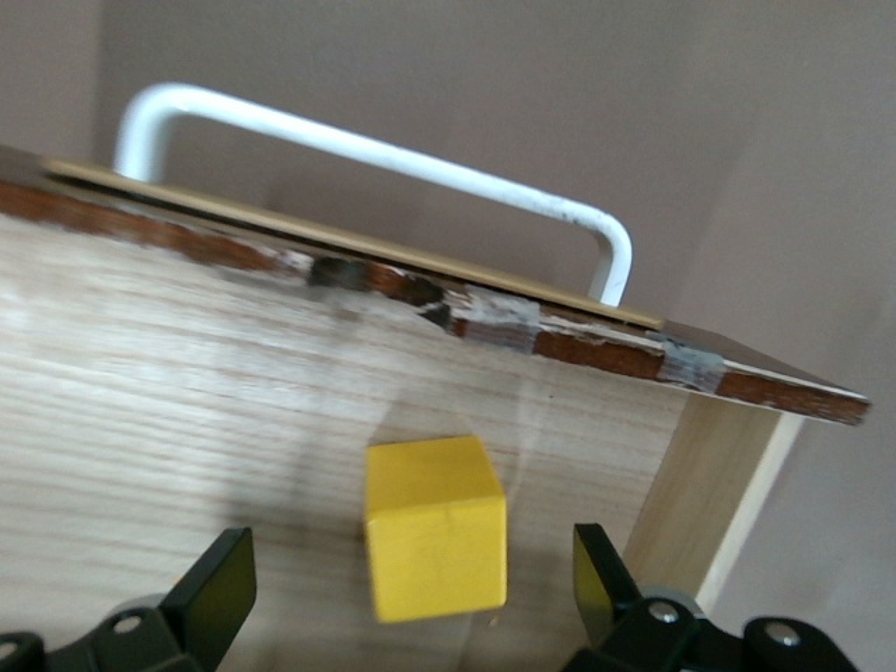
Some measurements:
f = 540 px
Considering only the image's vertical axis, the way the yellow block @ (437, 507) lies from the handle is down.
In this photo, the way the handle must go, left or right, to reach the yellow block @ (437, 507) is right.
